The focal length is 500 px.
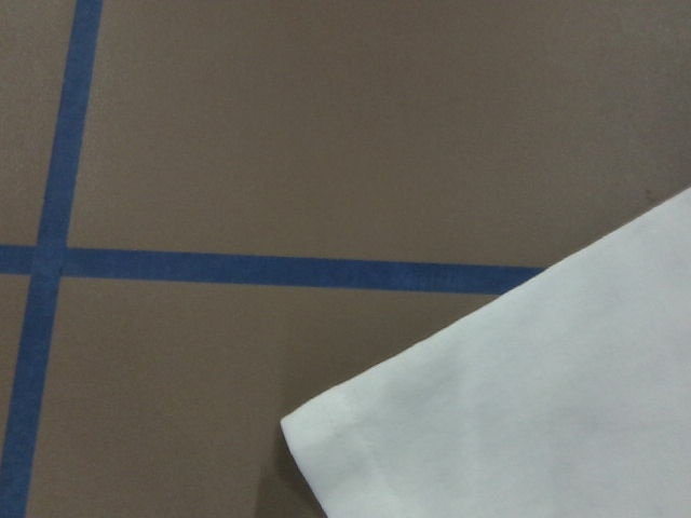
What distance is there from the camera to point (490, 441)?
15.7 centimetres

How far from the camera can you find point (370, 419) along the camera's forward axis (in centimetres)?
15.8

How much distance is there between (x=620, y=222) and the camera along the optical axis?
6.80 inches

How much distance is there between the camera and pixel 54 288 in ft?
0.54

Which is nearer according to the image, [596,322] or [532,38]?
[596,322]

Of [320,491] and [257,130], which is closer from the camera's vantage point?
[320,491]

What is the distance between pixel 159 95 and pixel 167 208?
43mm

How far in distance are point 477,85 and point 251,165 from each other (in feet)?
0.28

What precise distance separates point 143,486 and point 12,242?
0.300ft

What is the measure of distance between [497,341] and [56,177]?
0.16 m

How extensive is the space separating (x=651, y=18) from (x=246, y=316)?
0.19 m

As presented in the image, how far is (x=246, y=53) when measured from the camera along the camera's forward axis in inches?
7.21

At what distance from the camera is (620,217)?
0.568 ft

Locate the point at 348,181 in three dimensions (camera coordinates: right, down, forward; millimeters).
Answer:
(1, -28, 174)

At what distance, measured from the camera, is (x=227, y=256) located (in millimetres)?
168

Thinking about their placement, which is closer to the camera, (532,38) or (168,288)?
(168,288)

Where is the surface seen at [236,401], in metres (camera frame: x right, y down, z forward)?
(-0.034, 0.044, 0.159)

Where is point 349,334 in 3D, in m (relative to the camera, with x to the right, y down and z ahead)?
(0.001, 0.023, 0.164)

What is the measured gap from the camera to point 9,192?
171 mm

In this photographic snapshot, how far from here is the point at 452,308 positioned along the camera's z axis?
16.6 cm

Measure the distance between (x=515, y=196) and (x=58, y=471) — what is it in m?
0.17
